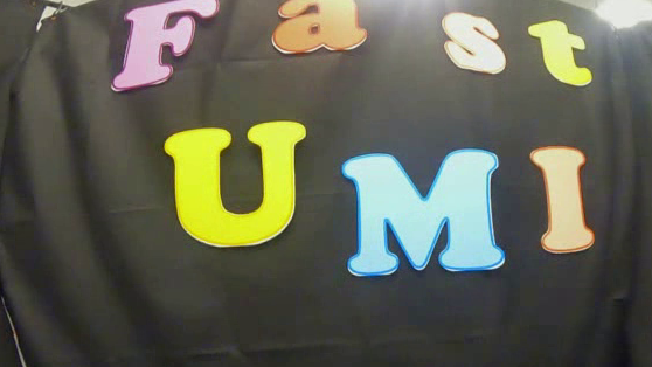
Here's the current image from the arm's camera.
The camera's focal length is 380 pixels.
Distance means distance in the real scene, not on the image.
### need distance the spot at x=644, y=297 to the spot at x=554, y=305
Approximately 269 mm.

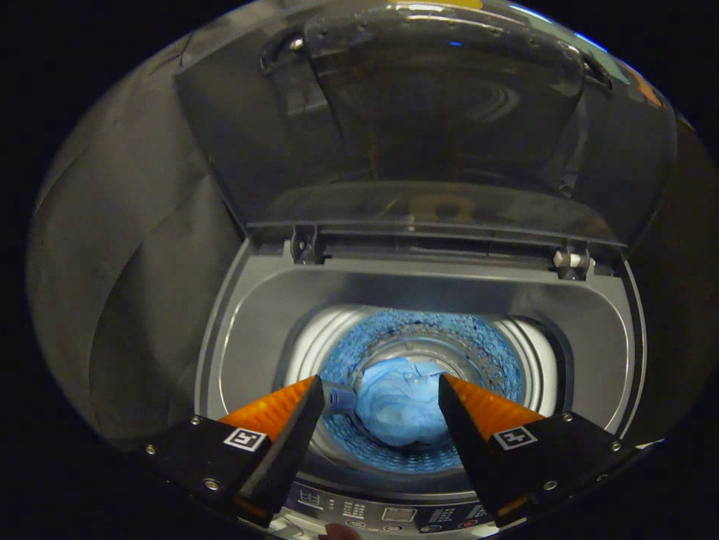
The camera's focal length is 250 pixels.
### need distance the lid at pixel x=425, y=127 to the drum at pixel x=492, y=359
Approximately 241 mm.

